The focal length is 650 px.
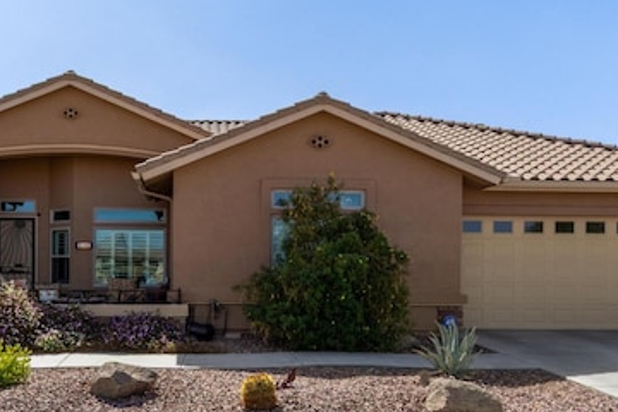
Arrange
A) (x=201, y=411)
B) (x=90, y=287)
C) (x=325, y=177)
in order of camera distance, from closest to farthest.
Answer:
1. (x=201, y=411)
2. (x=325, y=177)
3. (x=90, y=287)

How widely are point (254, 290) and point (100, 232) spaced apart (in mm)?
6005

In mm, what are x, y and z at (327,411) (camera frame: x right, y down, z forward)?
(199, 2326, 7282)

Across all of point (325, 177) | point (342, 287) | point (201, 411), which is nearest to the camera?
point (201, 411)

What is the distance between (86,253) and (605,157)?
42.2ft

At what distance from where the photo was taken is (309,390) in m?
8.12

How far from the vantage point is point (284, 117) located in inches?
501

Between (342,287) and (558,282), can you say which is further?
(558,282)

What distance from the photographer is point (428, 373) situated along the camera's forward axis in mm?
8714

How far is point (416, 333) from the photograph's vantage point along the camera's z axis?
13163 mm

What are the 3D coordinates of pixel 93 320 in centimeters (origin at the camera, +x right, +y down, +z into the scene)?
(-399, 212, 1170)

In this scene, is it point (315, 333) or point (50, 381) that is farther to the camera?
point (315, 333)

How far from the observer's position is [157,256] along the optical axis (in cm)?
1617

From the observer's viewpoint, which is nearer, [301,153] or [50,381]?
[50,381]

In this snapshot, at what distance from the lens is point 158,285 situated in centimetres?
1565

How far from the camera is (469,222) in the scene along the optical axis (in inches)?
570

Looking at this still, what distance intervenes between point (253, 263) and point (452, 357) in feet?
16.8

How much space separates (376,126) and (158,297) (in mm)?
5776

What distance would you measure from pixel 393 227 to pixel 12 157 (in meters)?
9.77

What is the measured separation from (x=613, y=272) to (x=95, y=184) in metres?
12.5

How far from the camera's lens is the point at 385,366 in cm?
999

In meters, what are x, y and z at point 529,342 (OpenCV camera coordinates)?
(4.31, 2.69, 12.92)

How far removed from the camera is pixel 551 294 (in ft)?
48.7
